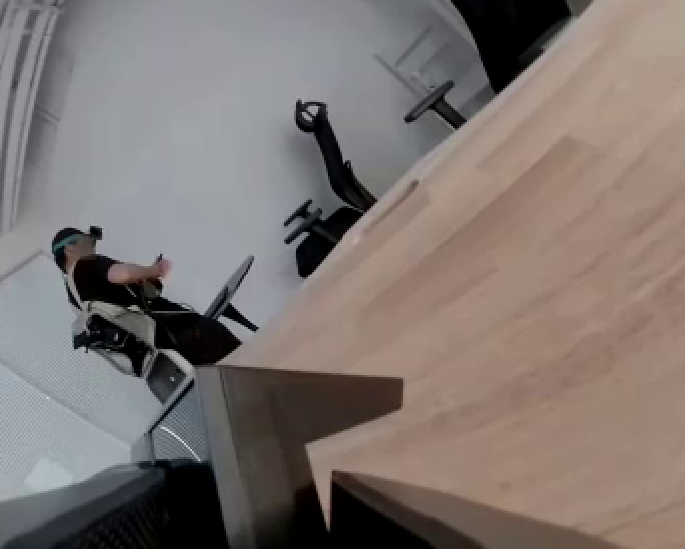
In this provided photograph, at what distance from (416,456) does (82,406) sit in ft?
7.75

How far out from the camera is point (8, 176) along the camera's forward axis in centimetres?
138.9

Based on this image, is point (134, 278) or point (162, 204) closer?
point (134, 278)

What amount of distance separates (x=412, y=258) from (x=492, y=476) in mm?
215

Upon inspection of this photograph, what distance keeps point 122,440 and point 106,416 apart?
218mm

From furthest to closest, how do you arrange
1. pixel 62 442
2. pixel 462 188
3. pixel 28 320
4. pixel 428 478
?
pixel 28 320 → pixel 62 442 → pixel 462 188 → pixel 428 478

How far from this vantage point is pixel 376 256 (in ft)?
1.25

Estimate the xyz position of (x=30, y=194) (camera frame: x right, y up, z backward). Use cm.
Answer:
(-268.9, 89.0, -180.1)

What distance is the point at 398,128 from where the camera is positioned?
1.87 meters

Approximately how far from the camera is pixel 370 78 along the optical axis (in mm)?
1731

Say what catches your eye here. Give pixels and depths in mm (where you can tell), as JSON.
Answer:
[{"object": "person", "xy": [112, 290], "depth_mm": 1030}, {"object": "telephone", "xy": [264, 512]}]

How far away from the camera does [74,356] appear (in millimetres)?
1600

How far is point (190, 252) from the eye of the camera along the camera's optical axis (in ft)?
7.02

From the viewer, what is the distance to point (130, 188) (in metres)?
1.89

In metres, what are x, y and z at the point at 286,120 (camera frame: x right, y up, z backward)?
(-0.298, 0.962, -1.819)

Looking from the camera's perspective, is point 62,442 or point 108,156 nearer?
point 62,442

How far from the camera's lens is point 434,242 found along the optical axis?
0.30 meters

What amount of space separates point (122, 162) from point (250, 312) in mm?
1549
